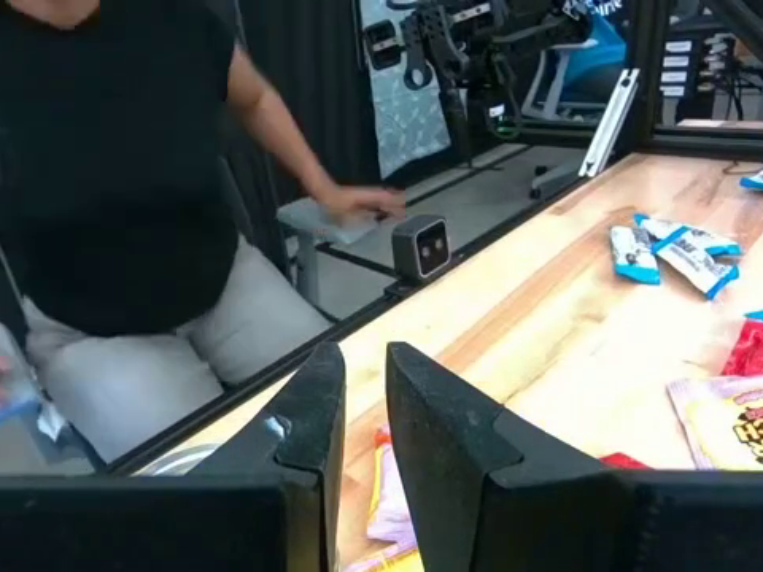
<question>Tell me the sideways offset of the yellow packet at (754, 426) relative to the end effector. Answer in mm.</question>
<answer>Roughly 209mm to the right for the yellow packet at (754, 426).</answer>
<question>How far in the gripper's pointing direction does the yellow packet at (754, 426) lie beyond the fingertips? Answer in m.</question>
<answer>Roughly 0.123m ahead of the tips.</answer>
